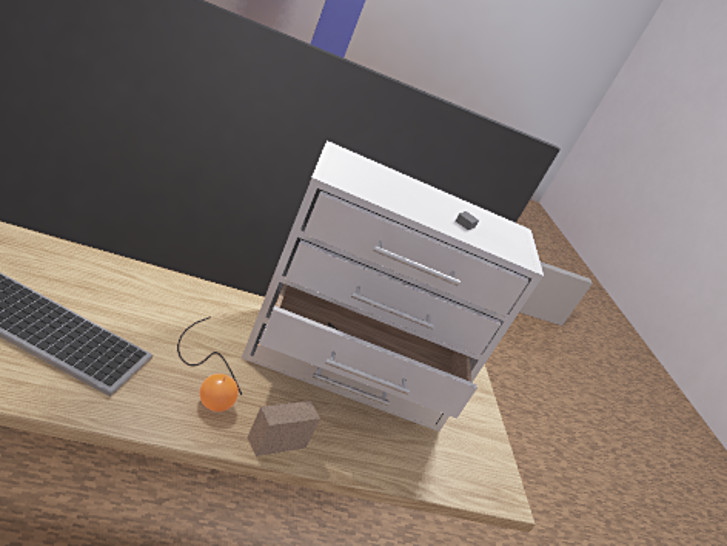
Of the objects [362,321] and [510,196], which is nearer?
[362,321]

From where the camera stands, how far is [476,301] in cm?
122.6

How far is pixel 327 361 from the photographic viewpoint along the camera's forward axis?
118.7 centimetres

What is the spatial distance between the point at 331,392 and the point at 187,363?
0.304 meters

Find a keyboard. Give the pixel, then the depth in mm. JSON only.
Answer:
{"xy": [45, 329], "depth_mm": 1195}

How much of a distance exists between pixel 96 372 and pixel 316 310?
443 millimetres

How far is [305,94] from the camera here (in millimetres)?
1575

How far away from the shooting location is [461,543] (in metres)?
2.064

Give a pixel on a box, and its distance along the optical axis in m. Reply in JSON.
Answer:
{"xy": [282, 428], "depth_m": 1.145}

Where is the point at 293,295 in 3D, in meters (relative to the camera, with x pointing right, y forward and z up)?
(-0.148, 1.390, -0.048)

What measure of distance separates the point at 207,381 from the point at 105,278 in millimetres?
379

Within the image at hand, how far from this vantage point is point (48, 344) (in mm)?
1168

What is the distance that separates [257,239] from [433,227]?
729mm

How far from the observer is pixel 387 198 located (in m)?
1.201

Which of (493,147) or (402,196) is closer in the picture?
(402,196)

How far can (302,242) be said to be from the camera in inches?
47.24

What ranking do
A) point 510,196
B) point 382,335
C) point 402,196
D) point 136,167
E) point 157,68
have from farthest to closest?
1. point 510,196
2. point 136,167
3. point 157,68
4. point 382,335
5. point 402,196

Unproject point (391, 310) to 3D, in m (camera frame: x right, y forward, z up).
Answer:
(0.053, 1.211, -0.070)

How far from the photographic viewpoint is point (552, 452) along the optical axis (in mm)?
2635
